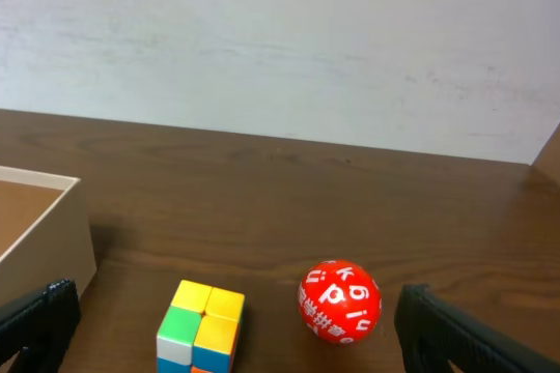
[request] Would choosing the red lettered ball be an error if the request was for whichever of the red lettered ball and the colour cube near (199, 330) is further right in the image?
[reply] no
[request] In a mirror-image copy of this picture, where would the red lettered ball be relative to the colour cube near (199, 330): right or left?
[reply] left
